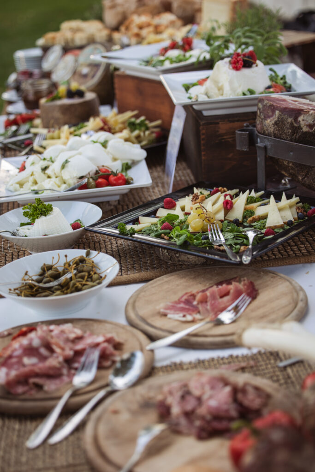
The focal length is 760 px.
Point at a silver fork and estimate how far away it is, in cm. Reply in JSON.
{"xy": [218, 321], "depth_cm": 117.2}
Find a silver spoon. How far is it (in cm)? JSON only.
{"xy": [115, 381], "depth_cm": 107.9}
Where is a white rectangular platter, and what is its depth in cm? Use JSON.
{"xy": [145, 54], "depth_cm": 228.5}
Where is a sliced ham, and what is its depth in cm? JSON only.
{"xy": [209, 405], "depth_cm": 99.0}
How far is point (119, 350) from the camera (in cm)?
114.3
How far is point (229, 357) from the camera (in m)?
1.137
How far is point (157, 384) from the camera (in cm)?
106.4
